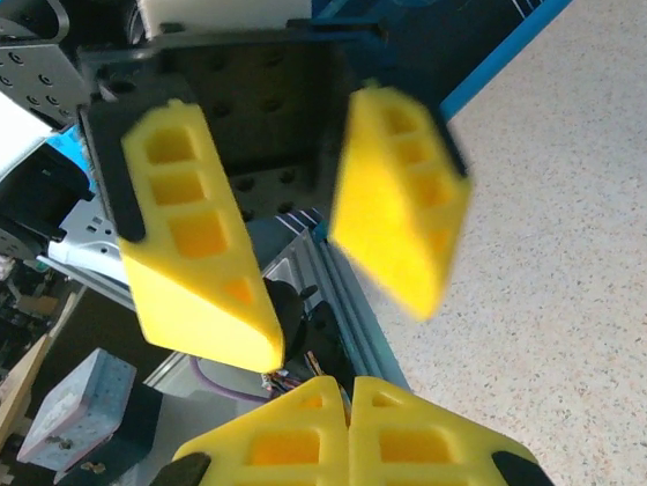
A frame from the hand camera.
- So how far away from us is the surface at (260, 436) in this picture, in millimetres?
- Approximately 72 millimetres.
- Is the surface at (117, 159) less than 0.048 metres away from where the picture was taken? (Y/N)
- N.
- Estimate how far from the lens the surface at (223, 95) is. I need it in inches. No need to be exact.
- Approximately 5 inches.
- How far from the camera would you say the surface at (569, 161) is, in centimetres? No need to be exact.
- Approximately 49 centimetres.
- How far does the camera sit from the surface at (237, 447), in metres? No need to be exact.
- Approximately 0.07 metres.
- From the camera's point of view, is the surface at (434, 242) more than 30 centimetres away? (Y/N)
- N.
